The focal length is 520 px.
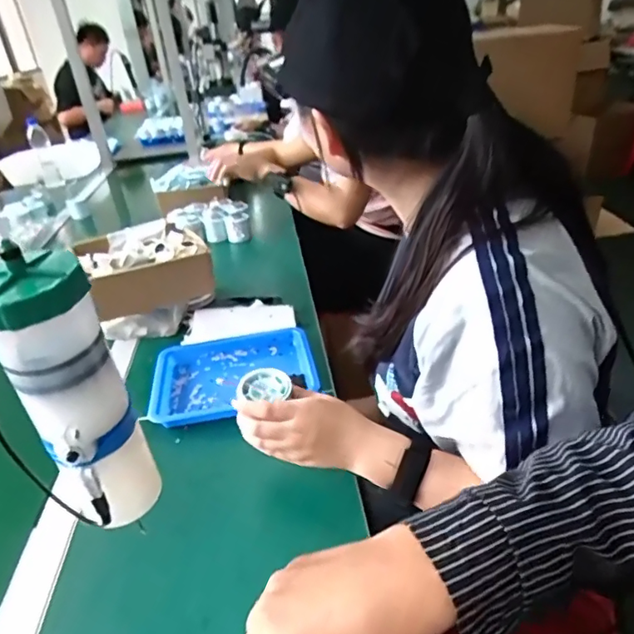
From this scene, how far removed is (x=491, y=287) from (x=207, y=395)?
1.408 feet

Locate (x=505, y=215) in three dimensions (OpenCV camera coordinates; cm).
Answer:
(16.7, -9.0, 45.8)

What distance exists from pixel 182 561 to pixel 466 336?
0.336 meters

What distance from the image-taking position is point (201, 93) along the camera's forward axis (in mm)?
2184

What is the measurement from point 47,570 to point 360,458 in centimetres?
30.2

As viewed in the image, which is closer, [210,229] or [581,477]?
[581,477]

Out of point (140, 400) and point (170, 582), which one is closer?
point (170, 582)

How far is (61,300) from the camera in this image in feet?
0.873

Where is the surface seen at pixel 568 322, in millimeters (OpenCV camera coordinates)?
(209, 4, 429)

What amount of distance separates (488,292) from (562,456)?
5.50 inches

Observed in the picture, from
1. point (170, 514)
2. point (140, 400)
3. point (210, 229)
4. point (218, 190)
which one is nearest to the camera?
point (170, 514)

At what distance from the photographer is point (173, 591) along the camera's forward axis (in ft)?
1.536

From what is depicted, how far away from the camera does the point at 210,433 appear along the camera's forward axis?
2.153 ft

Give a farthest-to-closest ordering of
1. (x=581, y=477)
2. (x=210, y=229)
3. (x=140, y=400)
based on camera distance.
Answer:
(x=210, y=229) > (x=140, y=400) > (x=581, y=477)

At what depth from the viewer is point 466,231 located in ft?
1.530

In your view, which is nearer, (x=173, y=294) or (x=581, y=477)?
(x=581, y=477)

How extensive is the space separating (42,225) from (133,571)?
4.160ft

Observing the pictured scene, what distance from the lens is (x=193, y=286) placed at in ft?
2.817

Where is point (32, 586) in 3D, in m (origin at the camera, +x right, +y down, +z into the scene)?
(-0.253, 0.240, 0.460)

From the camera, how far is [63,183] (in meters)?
2.068

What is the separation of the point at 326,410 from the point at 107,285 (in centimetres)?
46.7

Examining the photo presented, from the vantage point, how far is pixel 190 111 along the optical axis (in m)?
2.224

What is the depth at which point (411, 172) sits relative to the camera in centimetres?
50.9
